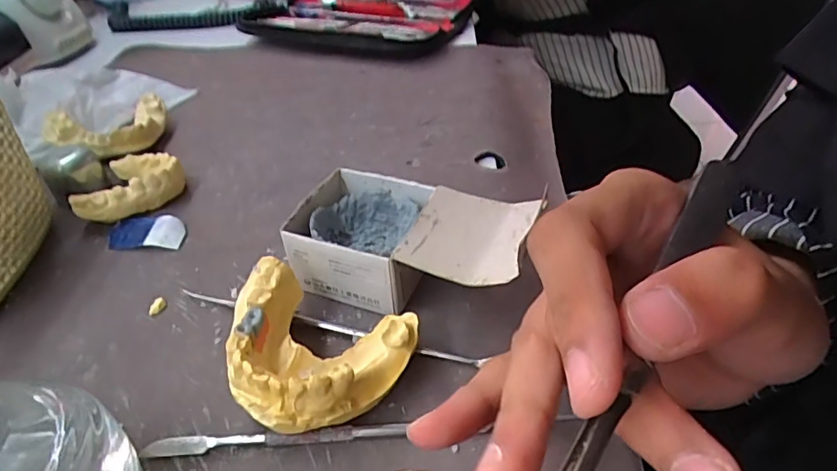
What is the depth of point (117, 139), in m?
0.344
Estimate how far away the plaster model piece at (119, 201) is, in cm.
30.4
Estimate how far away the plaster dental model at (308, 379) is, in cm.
19.9
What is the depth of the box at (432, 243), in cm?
24.0
